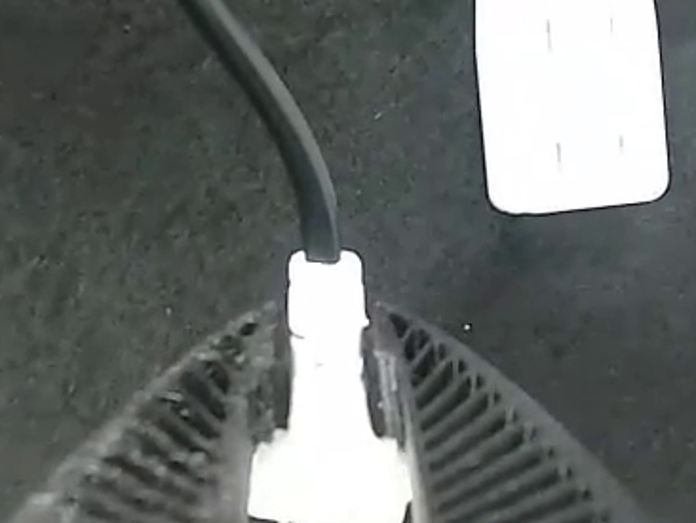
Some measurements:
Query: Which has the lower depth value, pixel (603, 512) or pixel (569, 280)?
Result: Pixel (603, 512), by the look of it.
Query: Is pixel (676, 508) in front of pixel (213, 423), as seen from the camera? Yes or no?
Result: No
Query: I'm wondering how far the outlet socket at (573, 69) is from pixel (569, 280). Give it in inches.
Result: ~1.8 inches
